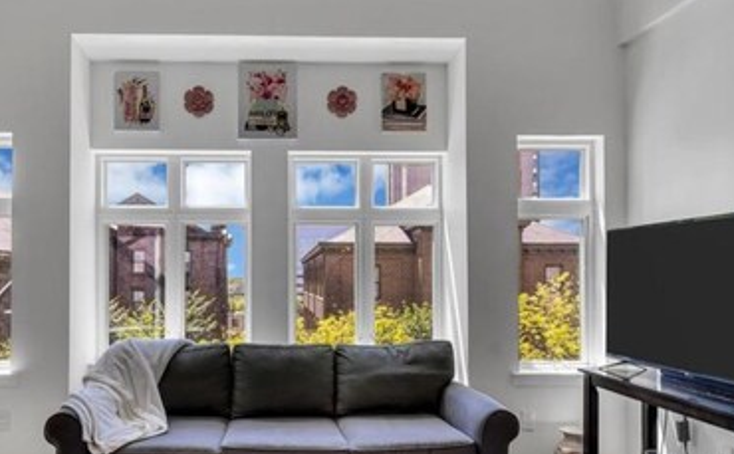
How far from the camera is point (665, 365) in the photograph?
336 cm

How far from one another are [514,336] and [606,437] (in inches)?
34.1

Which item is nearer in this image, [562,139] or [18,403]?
[18,403]

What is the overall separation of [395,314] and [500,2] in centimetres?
215

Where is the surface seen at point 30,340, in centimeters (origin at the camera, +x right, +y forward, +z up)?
(-210, 378, -71)

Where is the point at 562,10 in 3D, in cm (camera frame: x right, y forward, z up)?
(123, 439, 139)

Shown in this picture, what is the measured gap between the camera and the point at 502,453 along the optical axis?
10.9 ft

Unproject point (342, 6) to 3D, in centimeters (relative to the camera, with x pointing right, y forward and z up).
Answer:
(-17, 412, 139)

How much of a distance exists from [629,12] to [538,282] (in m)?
1.79

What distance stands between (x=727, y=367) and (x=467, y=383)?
161 centimetres

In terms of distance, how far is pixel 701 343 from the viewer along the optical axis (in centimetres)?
313

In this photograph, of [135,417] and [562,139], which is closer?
[135,417]

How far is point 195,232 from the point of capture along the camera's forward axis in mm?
4361

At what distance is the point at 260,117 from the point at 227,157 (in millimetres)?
363

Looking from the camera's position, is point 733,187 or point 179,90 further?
point 179,90

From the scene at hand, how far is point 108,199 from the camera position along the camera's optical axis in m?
4.31

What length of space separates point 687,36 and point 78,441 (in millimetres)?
3889

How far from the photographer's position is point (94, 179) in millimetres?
4266

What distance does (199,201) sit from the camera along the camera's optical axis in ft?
14.4

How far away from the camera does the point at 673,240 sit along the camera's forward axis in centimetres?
335

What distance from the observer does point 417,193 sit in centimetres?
464
